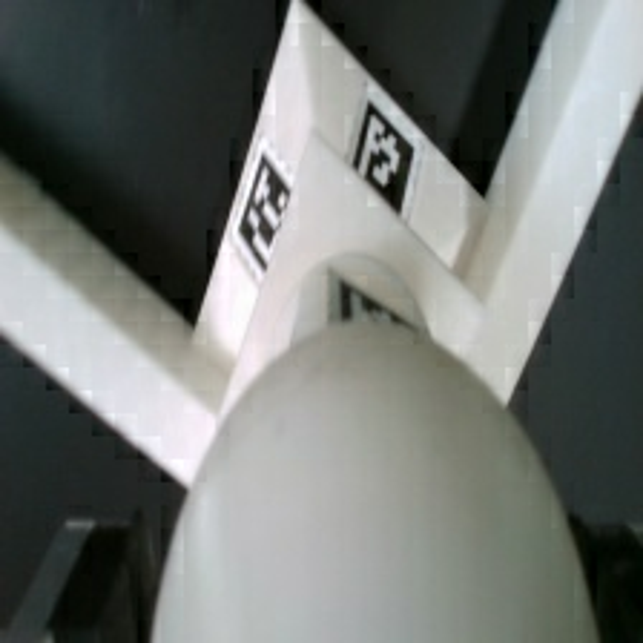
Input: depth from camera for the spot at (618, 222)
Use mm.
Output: 187
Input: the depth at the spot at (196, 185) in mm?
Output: 177
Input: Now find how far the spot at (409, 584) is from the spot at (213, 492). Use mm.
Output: 24
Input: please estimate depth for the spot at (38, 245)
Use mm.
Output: 156
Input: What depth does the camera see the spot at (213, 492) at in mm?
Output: 55
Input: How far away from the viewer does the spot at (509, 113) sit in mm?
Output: 176
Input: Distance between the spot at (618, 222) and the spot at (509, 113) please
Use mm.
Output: 55
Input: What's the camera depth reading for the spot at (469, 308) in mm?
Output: 125
